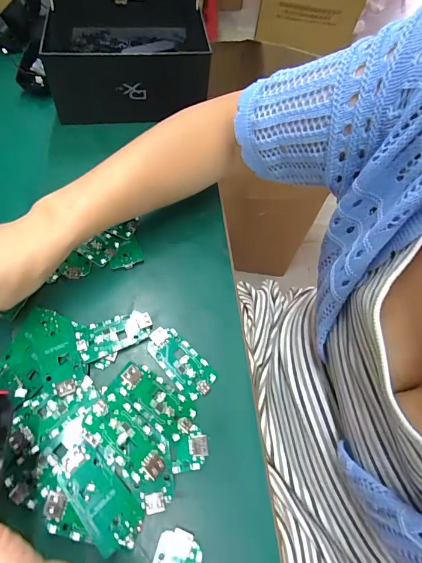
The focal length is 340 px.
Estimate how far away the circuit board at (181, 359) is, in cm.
28.7
